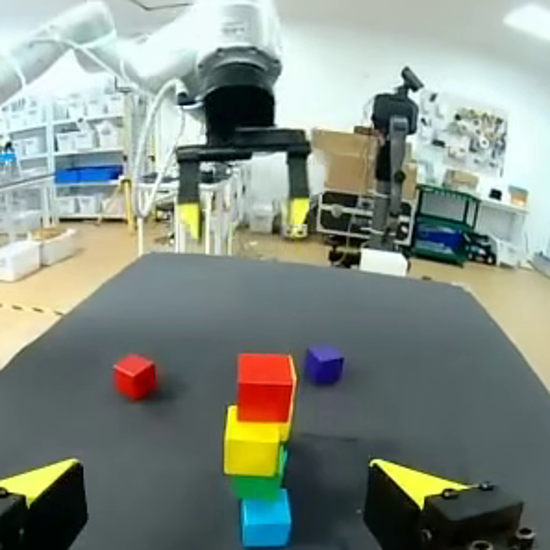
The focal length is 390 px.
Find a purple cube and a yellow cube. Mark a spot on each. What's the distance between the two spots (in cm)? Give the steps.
Purple cube: at (325, 360), depth ≈ 40.0 cm
Yellow cube: at (250, 443), depth ≈ 21.0 cm
Gap across the image ≈ 8.8 cm
Depth gap = 40.0 - 21.0 = 19.0 cm
Total distance = √(gap across the image² + depth gap²) = √(8.8² + 19.0²) = 20.9 cm
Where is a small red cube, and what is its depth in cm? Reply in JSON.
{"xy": [136, 375], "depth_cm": 36.3}
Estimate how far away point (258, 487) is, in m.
0.232
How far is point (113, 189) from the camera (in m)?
4.332
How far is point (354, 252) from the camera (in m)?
3.392
